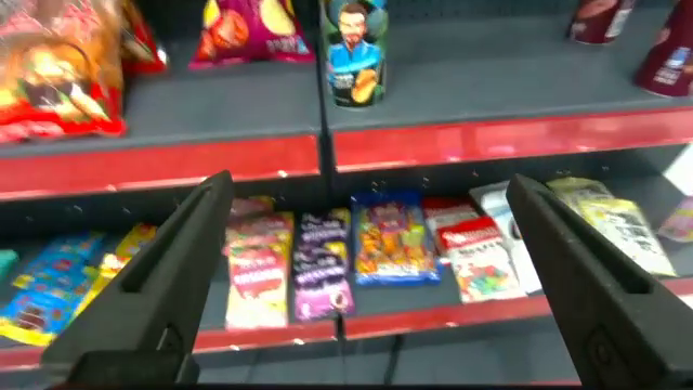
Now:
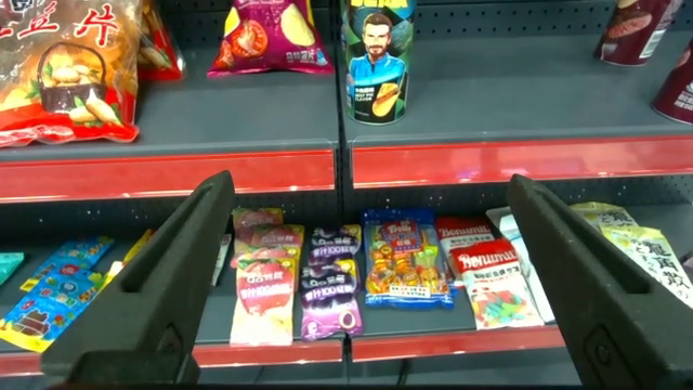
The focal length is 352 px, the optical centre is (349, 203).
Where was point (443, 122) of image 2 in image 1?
[420, 106]
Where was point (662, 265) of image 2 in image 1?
[634, 235]
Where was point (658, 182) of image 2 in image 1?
[632, 155]
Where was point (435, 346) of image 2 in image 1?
[424, 320]
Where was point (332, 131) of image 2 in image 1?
[315, 118]
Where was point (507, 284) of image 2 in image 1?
[490, 259]
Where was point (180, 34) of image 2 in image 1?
[160, 25]
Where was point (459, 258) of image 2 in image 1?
[444, 236]
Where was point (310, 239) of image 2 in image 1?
[299, 225]
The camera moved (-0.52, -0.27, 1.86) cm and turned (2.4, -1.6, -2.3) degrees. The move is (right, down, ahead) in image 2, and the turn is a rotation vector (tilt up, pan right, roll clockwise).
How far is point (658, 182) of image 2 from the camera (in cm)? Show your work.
Same point in image 1: (632, 155)
Lens distortion: small
Corrected for the turn = (632, 155) rotated by (-2.4, 1.6, 2.3) degrees = (649, 181)
Parallax in x = 649 - 658 = -9 px, too small to triangulate
Depth by eye ~ 84.1 cm
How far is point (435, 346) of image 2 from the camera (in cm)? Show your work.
Same point in image 1: (424, 320)
Lens distortion: small
Corrected for the turn = (424, 320) rotated by (-2.4, 1.6, 2.3) degrees = (430, 341)
Parallax in x = 430 - 435 = -5 px, too small to triangulate
Depth by eye ~ 63.2 cm
